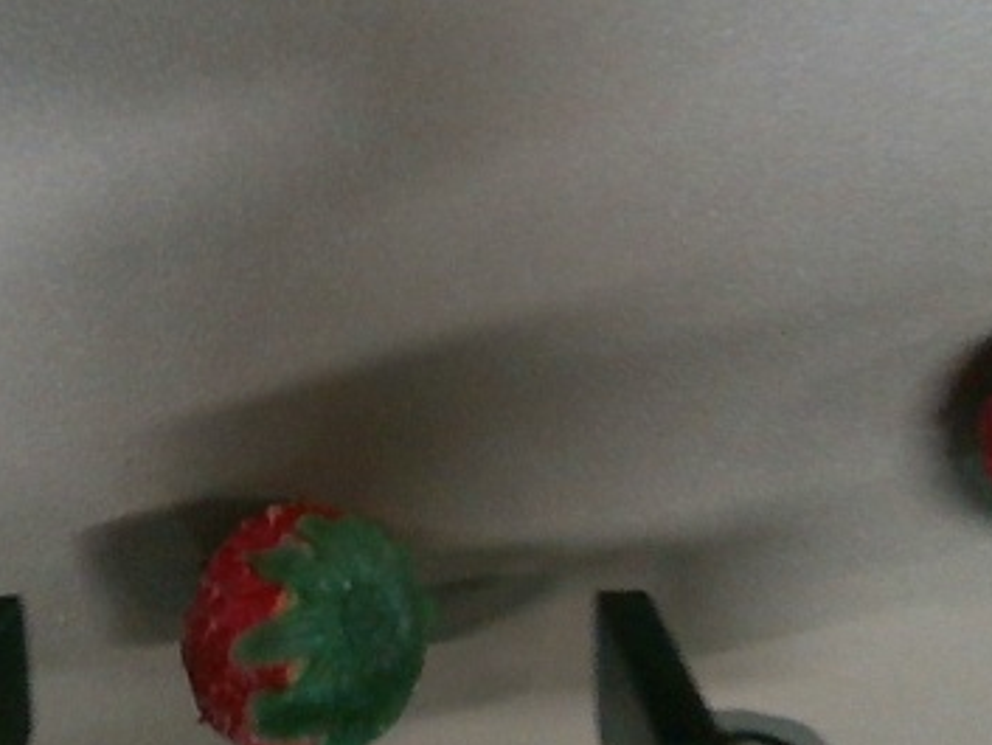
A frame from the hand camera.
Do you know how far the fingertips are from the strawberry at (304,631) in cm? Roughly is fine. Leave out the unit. 3
